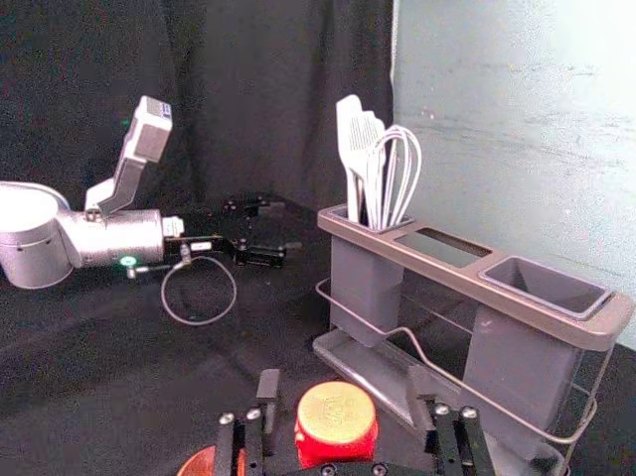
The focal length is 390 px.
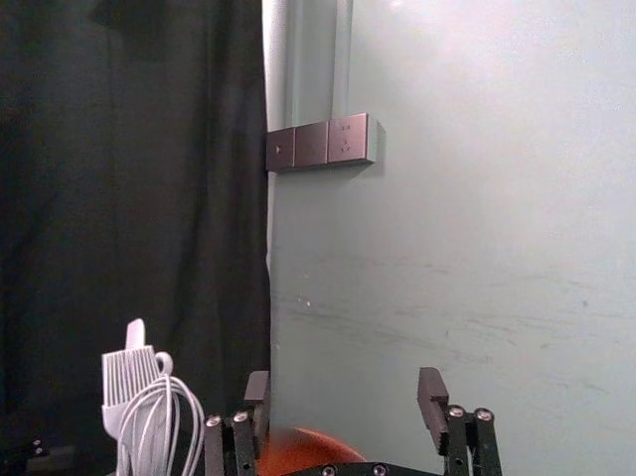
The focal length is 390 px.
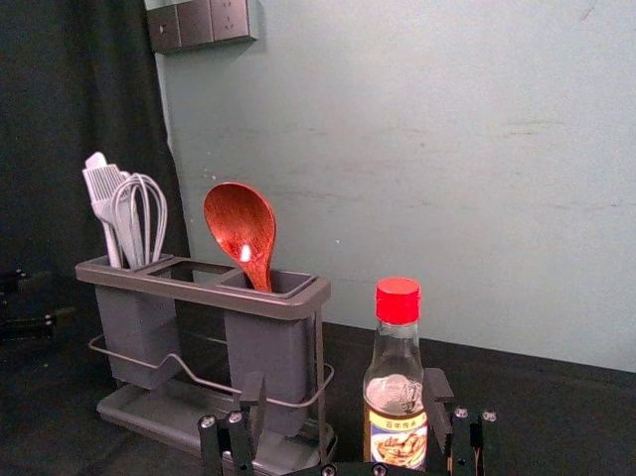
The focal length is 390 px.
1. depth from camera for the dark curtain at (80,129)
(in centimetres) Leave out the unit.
84.0
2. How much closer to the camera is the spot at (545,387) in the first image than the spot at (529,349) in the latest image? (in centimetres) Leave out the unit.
53.4
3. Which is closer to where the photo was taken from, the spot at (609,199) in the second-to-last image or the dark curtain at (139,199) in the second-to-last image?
spot at (609,199) in the second-to-last image
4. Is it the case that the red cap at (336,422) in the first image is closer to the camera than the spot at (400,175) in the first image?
Yes.
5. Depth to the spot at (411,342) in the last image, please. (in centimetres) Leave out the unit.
26.7
